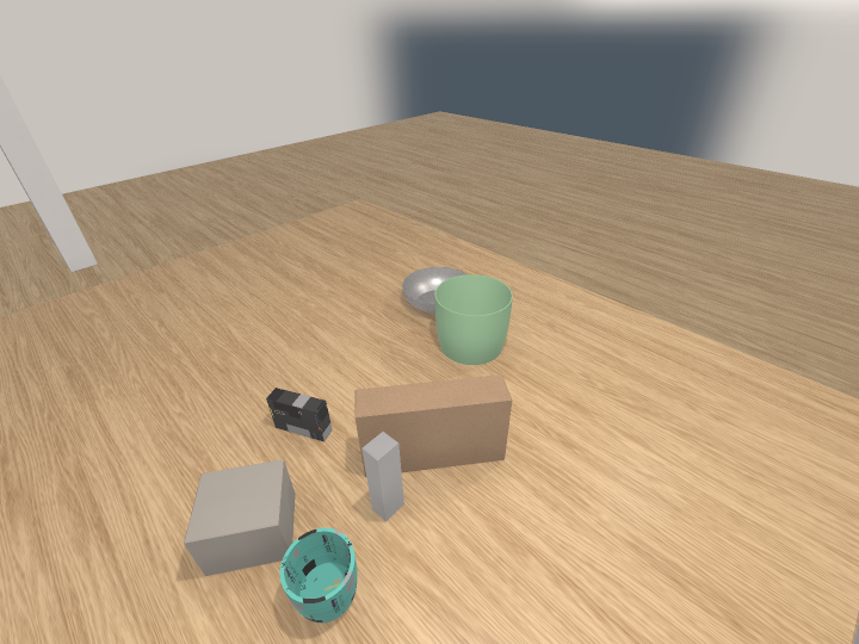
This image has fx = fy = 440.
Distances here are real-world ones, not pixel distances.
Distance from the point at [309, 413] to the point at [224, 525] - 12.8 centimeters
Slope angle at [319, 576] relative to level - 0°
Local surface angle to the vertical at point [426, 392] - 90°
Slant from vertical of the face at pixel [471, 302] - 4°
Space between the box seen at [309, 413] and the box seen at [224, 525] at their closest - 6.1 centimeters
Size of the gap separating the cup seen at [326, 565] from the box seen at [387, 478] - 4.3 centimeters
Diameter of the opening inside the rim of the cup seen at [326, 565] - 4.7 centimeters
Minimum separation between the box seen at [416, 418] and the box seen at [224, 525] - 6.5 centimeters
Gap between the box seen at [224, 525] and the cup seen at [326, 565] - 1.5 centimeters
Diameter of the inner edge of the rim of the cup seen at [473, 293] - 9.2 centimeters
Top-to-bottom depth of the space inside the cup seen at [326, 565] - 4.1 centimeters
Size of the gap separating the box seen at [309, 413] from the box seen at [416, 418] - 4.4 centimeters
